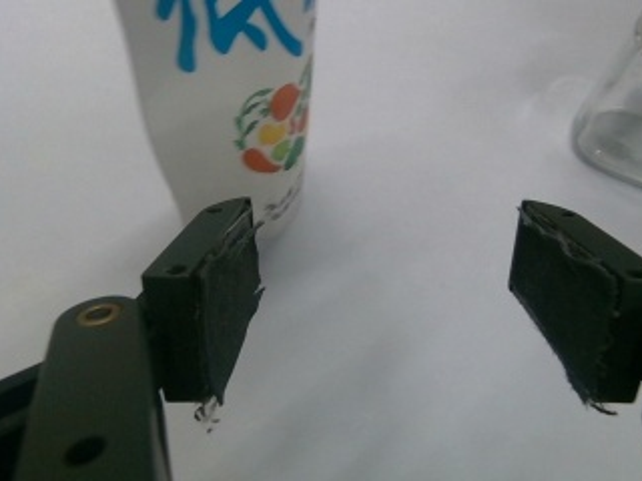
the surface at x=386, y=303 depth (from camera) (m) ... 0.188
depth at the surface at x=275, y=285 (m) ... 0.190
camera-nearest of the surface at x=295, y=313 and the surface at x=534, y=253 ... surface at x=534, y=253
